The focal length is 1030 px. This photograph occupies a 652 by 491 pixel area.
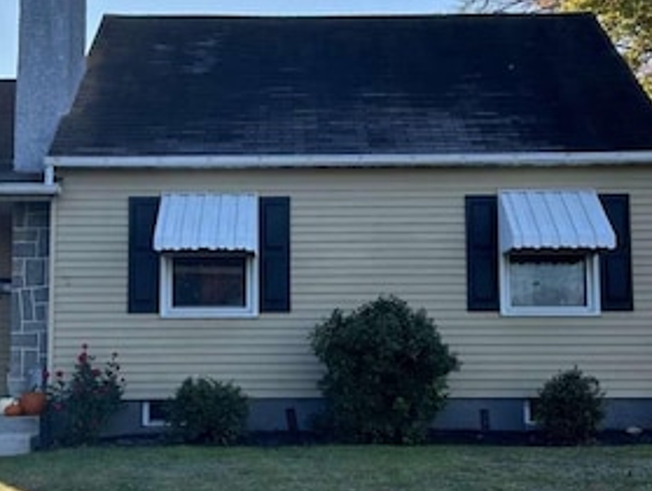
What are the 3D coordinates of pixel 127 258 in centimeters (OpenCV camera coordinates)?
(-243, 16, 1245)

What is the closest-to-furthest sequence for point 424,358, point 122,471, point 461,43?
1. point 122,471
2. point 424,358
3. point 461,43

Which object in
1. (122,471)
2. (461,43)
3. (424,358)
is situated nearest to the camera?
(122,471)

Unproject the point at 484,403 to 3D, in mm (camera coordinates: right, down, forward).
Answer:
(1905, 1900, 12499)

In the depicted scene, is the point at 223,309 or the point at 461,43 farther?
the point at 461,43

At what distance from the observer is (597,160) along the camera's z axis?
12682 millimetres

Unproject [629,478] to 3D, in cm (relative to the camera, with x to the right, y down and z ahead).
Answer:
(256, 197, 884)

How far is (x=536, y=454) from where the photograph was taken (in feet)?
34.1

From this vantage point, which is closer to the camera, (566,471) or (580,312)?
(566,471)

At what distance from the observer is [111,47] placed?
1509 centimetres

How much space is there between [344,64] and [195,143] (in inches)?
120

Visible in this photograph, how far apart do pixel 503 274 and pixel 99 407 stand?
5074mm

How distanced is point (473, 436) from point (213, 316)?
340 centimetres

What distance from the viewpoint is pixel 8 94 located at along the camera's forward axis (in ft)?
50.7

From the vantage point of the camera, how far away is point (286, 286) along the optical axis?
12.5 metres

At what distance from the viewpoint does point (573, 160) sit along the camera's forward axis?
12.7m

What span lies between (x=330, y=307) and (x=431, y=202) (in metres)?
1.79

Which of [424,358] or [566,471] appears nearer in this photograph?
[566,471]

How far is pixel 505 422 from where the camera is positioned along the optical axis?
41.1 feet

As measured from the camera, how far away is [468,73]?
1456cm

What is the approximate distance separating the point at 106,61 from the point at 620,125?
7138 mm

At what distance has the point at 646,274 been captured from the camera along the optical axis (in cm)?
1271

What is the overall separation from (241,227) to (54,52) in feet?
12.0
